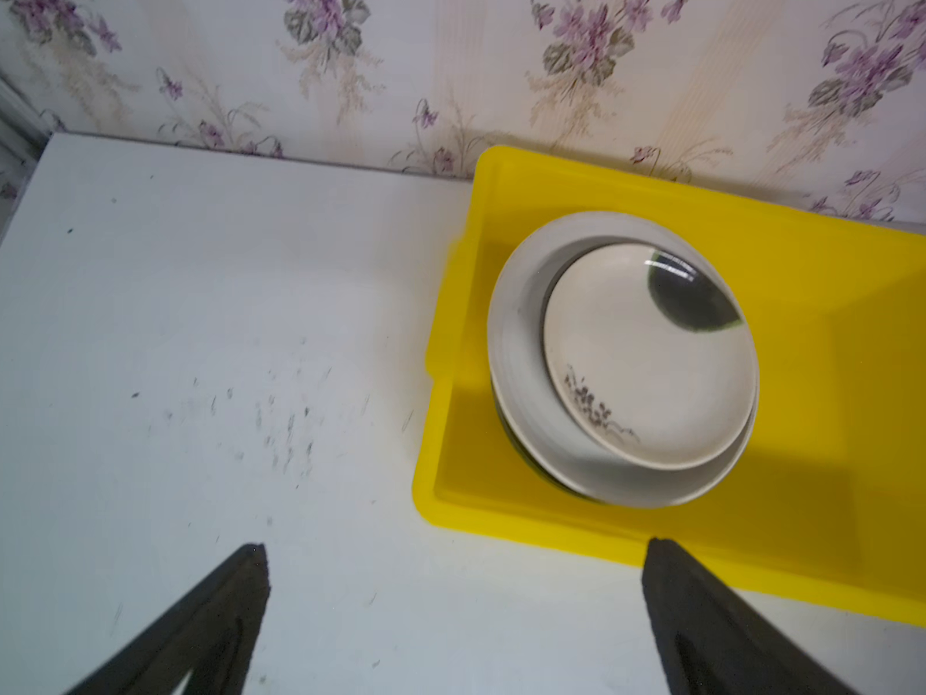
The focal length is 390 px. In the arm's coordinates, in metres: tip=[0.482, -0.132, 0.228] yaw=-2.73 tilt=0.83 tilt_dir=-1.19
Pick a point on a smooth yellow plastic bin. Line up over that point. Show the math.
Smooth yellow plastic bin: pixel (901, 392)
Where the gripper would land: (446, 532)
Gap right in the image ≈ 0.348 m
Gap up in the image ≈ 0.086 m
Image right, in the arm's axes = (cos(yaw), sin(yaw)) = (cos(-2.73), sin(-2.73)) = (-0.916, -0.400)
Image up, in the arm's axes = (-sin(yaw), cos(yaw)) = (0.400, -0.916)
Move = gap right × image right + gap up × image up = 0.348 × (-0.916, -0.400) + 0.086 × (0.400, -0.916) = (-0.284, -0.218) m
New position = tip + move = (0.482, -0.132) + (-0.284, -0.218) = (0.198, -0.350) m
Length of the move = √((-0.284)² + (-0.218)²) = 0.358 m
Lined up to begin with (within 0.02 m)? 0.358 ≥ 0.02, so no
